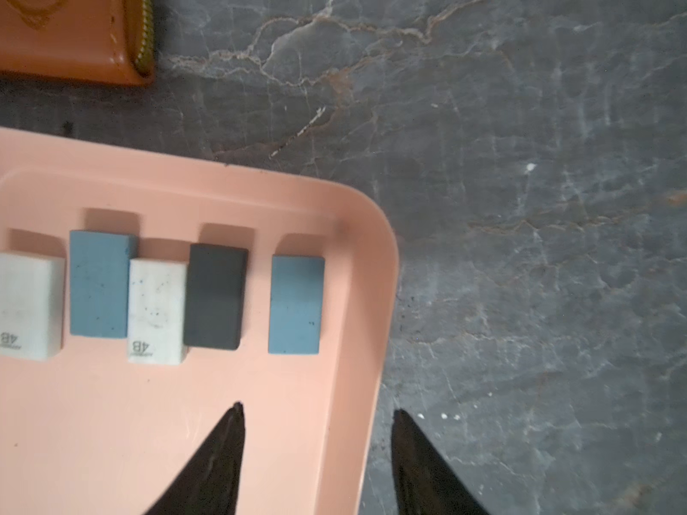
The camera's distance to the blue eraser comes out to 14 centimetres.
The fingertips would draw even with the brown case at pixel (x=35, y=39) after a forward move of 6 centimetres.
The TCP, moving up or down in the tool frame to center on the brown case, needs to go 11 centimetres up.
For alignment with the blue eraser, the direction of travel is left.
